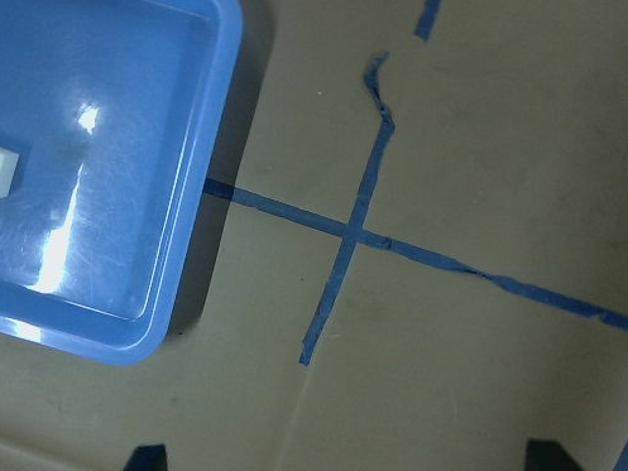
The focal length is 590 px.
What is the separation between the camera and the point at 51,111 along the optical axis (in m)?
0.401

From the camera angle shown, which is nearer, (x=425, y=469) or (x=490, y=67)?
(x=490, y=67)

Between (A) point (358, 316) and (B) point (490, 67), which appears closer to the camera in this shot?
(B) point (490, 67)

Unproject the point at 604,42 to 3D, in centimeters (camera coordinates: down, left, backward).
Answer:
(-12.1, -18.2, -37.4)

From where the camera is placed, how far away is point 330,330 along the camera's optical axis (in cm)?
41.5

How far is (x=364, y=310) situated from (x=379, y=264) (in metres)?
0.034

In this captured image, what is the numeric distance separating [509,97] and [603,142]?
6.7cm

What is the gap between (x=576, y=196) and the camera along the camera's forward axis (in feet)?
1.280

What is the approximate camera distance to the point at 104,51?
1.287 ft

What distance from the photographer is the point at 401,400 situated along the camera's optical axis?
1.379ft

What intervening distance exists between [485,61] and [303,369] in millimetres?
242

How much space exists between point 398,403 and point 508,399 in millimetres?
77

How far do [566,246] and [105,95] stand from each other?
327 millimetres

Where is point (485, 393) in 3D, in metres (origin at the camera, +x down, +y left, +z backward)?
(0.111, -0.121, -0.416)

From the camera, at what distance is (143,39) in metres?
0.390

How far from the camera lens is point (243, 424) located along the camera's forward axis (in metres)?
0.431

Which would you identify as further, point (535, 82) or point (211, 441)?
point (211, 441)

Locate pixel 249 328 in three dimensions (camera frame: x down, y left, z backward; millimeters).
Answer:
(67, 46, -418)

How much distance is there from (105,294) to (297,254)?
0.469 feet

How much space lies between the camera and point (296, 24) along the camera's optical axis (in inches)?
15.06

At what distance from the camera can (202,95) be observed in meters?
0.368
